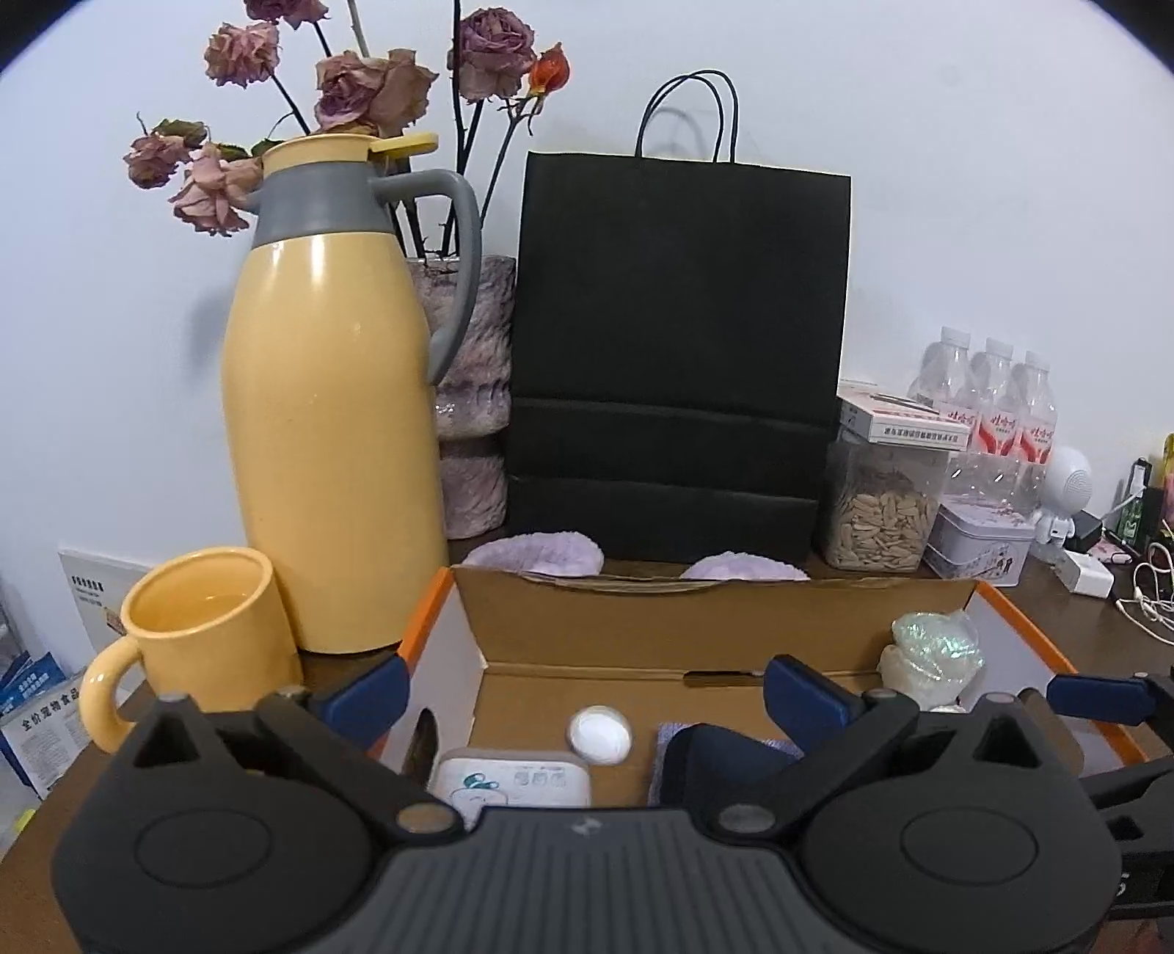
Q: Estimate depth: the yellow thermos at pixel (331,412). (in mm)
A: 263 millimeters.
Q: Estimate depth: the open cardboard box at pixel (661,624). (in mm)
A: 295 millimeters.
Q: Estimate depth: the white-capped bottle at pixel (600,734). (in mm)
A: 250 millimeters.
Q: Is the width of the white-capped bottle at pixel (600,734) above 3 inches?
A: no
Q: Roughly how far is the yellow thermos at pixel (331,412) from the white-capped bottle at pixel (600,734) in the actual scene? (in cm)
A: About 21.6 centimeters apart.
